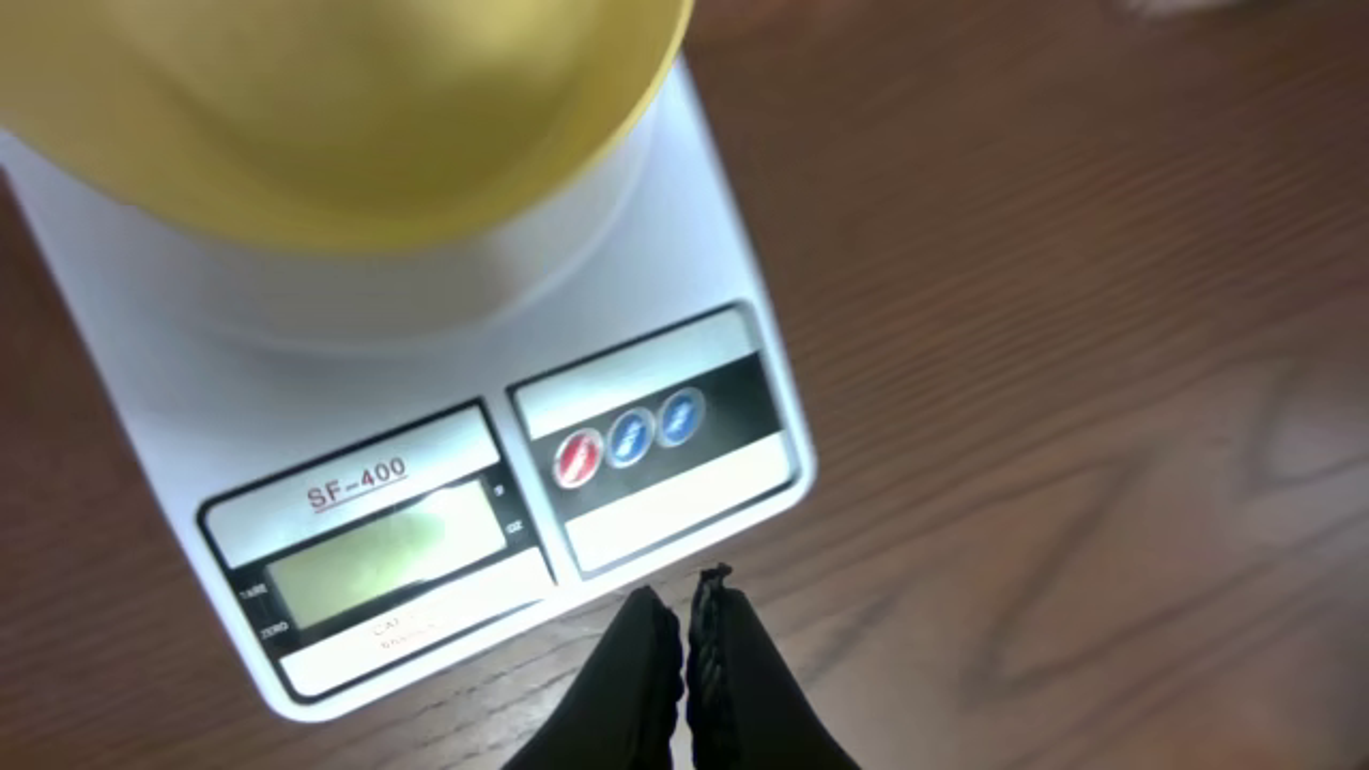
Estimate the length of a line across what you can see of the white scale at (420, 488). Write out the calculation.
Physical span ~ 15.0 cm
Opposite edges: (133, 442), (722, 177)
Apparent span = sqrt((722 - 133)**2 + (442 - 177)**2) = 646 px
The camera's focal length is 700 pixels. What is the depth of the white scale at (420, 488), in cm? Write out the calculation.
Distance = focal length * physical span / apparent span = 700 * 15.0 / 646 = 16.3 cm
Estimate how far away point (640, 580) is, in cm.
20.1
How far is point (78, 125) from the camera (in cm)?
10.0
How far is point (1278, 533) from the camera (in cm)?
27.1
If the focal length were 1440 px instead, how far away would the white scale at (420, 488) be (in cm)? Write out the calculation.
Distance = focal length * physical span / apparent span = 1440 * 15.0 / 646 = 33.4 cm
